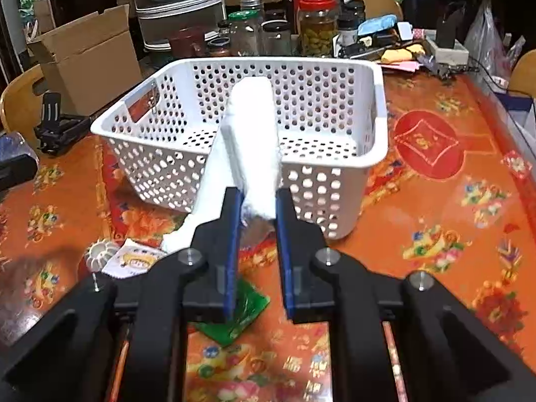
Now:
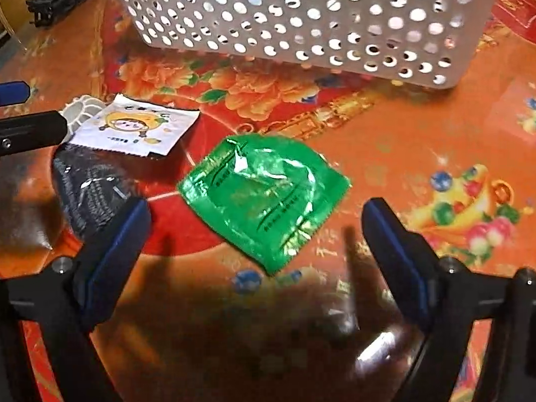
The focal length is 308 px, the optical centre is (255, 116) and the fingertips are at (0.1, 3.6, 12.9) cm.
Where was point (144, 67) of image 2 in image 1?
[141, 216]
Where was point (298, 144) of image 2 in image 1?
[241, 279]
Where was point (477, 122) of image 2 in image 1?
[363, 258]
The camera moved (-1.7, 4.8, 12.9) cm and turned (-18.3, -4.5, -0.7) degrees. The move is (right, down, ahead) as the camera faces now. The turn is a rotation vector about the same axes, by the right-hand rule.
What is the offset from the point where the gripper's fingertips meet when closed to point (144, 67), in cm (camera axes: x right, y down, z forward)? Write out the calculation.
Same point in image 1: (141, 216)
Lens distortion: too large to triangulate
Depth by eye ≈ 26.1 cm
Right of the camera ≈ -9.9 cm
Down from the camera ≈ -4.4 cm
From the fingertips = (right, down, depth) - fingertips = (-9.9, -4.4, 26.1) - (0.1, 3.6, 12.9) = (-10.0, -8.0, 13.2) cm
Is that point where the fingertips would close? no
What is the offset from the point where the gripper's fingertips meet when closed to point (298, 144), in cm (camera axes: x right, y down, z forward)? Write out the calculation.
Same point in image 1: (241, 279)
Lens distortion: too large to triangulate
Depth by eye ≈ 16.2 cm
Right of the camera = (x - centre x) * depth / focal length = (298 - 255) * 16.2 / 308 = 2.3 cm
Down from the camera = (y - centre y) * depth / focal length = (144 - 116) * 16.2 / 308 = 1.5 cm
From the fingertips = (right, down, depth) - fingertips = (2.3, 1.5, 16.2) - (0.1, 3.6, 12.9) = (2.2, -2.1, 3.3) cm
Is that point where the fingertips would close? no
